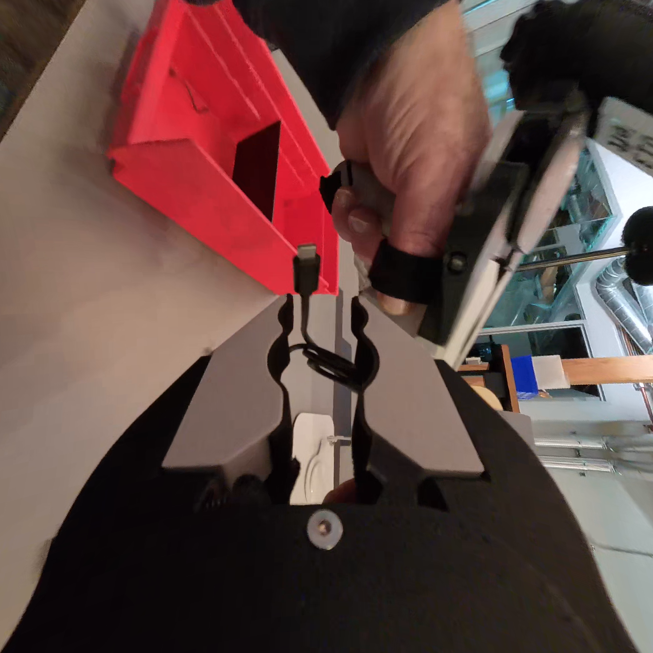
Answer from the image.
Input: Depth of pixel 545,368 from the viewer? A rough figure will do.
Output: Approximately 62 in.
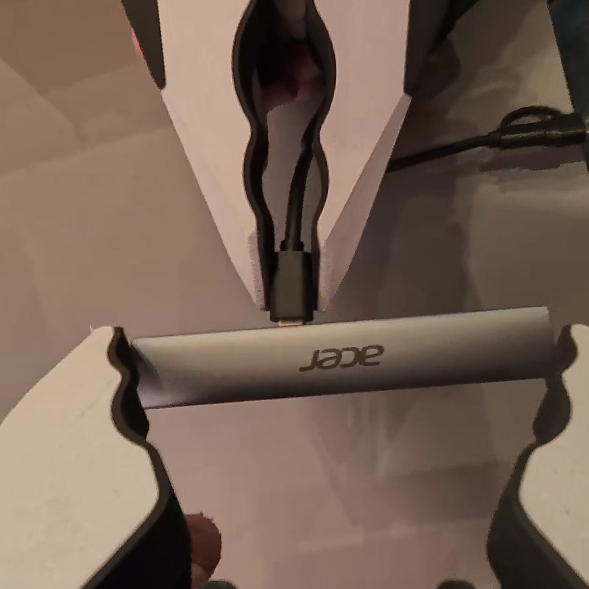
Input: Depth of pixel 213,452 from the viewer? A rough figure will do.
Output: Approximately 9 in.
